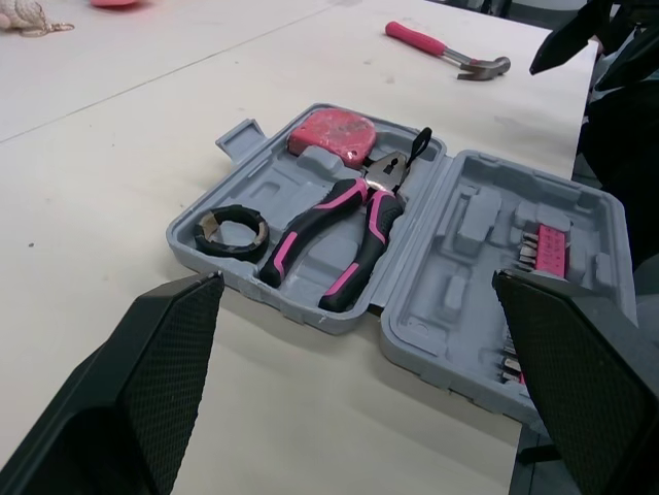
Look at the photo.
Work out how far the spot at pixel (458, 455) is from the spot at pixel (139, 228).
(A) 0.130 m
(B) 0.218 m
(B) 0.218 m
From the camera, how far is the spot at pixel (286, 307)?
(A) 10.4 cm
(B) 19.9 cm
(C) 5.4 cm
(B) 19.9 cm
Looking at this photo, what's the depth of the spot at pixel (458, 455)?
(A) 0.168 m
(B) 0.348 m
(A) 0.168 m
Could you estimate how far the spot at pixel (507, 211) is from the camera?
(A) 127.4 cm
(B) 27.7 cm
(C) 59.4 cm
(B) 27.7 cm
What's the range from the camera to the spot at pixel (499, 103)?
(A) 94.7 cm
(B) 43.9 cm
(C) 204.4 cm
(B) 43.9 cm
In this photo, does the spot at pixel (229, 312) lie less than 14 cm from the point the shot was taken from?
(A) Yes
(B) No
(B) No
